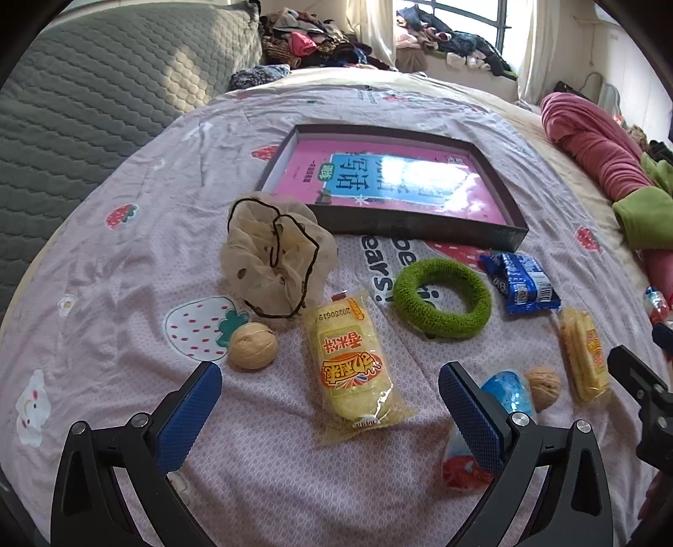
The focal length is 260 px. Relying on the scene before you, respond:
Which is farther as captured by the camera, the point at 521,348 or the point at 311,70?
the point at 311,70

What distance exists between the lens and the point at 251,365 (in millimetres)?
161

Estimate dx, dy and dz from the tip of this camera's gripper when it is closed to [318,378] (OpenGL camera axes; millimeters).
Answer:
(-8, -19, -19)

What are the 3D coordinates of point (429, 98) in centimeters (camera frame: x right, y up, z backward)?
(30.4, 59.8, -61.3)

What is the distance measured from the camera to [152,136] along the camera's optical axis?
53.3 centimetres

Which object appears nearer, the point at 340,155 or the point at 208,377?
the point at 208,377

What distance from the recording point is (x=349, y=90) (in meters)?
0.618

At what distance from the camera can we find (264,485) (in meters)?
0.116

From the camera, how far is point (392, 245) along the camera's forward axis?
0.810 ft

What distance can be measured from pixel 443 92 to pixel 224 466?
128.7cm

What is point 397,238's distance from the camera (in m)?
0.251

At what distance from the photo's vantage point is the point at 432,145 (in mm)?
362

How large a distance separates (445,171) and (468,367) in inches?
11.46

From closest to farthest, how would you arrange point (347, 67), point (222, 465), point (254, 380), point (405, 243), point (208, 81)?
point (222, 465)
point (254, 380)
point (405, 243)
point (208, 81)
point (347, 67)

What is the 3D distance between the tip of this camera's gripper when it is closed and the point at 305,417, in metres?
0.051

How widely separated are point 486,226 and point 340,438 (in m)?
0.230

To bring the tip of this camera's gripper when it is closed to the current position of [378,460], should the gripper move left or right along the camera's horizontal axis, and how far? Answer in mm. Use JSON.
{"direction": "right", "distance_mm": 27}

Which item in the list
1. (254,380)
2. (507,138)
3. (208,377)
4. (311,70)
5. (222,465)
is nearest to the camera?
(208,377)

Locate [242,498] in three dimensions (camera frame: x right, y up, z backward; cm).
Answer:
(-5.3, -12.3, -10.8)

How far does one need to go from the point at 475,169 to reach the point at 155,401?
48.7 centimetres

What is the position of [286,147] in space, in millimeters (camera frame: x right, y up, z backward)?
(-67, 205, -334)

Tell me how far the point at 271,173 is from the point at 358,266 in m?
0.171

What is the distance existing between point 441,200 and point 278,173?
8.24 inches

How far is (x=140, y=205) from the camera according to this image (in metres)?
0.293

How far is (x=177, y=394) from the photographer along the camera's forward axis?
0.254 feet

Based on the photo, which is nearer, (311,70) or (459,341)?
(459,341)

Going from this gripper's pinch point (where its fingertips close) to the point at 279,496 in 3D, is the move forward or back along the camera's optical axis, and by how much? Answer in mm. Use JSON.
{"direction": "back", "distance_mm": 19}
